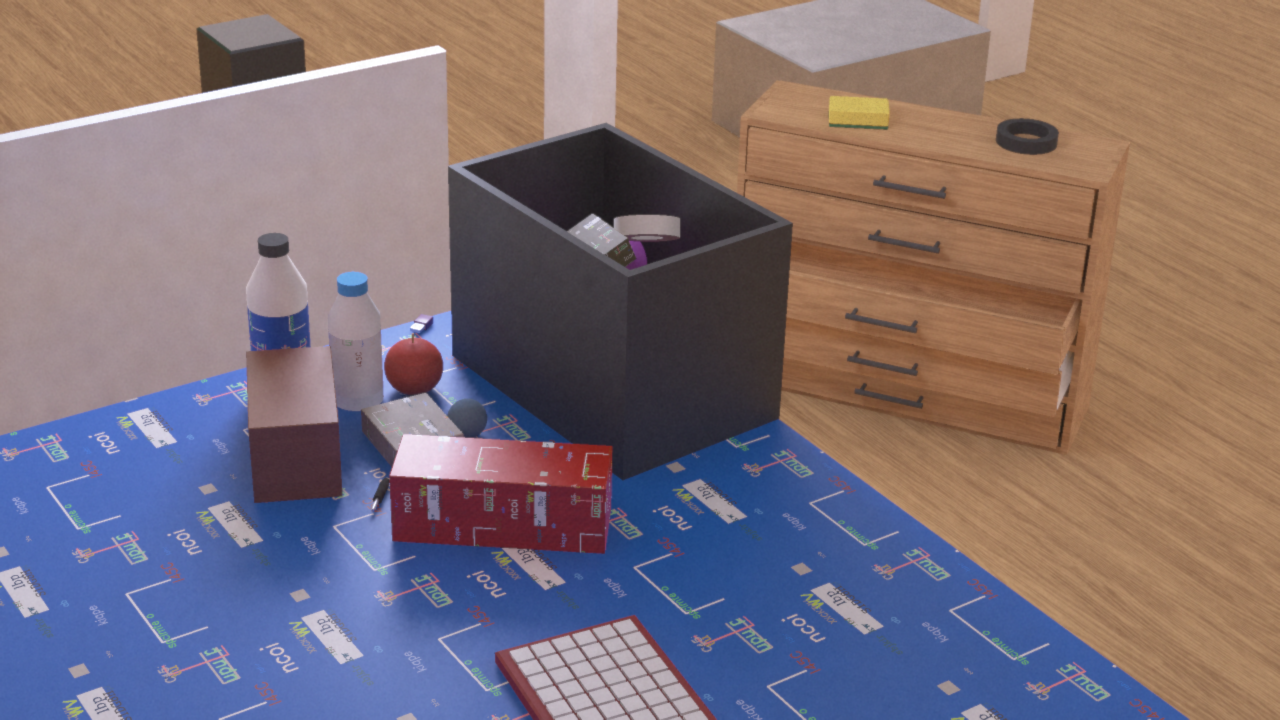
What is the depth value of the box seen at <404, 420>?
199 centimeters.
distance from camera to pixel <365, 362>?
204 centimeters.
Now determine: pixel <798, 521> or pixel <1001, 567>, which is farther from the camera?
Pixel <1001, 567>.
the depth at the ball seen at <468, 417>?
199 centimeters.
